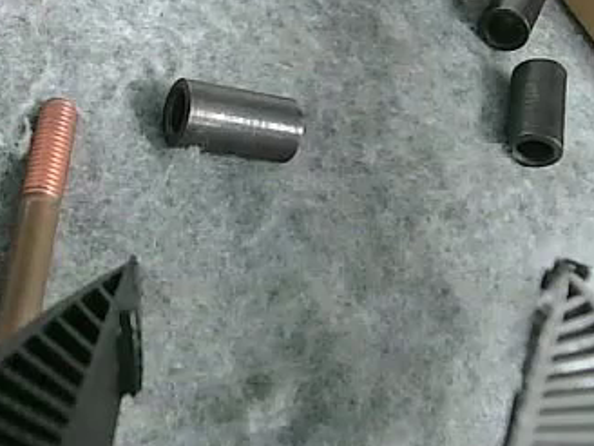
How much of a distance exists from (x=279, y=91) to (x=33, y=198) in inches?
3.43

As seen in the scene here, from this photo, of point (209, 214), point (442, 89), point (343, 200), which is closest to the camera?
point (209, 214)

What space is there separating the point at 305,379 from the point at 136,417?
4.5 centimetres

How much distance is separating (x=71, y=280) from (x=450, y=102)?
147mm

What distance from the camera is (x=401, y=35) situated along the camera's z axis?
275 mm

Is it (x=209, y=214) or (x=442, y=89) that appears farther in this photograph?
(x=442, y=89)

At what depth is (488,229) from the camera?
25.9cm

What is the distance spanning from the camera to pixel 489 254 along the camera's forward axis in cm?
25.5

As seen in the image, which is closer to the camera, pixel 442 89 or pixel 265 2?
pixel 265 2

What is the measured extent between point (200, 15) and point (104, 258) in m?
0.084

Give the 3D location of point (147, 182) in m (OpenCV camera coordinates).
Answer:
(-0.037, -0.010, 0.202)

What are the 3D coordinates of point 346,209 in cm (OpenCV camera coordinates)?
(1.4, -0.4, 23.2)

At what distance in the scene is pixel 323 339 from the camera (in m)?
0.212

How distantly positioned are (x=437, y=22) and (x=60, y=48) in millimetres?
140

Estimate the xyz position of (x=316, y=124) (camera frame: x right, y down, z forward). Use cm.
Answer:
(0.6, -2.9, 24.0)

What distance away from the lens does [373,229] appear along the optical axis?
23.5cm

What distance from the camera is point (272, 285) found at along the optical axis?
0.688ft

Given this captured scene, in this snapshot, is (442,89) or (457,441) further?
(442,89)

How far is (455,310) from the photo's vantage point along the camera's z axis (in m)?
0.239

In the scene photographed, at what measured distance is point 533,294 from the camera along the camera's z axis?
258 mm

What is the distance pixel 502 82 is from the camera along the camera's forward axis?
0.962ft

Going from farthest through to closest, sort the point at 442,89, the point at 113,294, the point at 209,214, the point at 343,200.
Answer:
the point at 442,89 > the point at 343,200 > the point at 209,214 > the point at 113,294

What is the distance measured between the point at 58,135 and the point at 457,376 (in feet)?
0.406
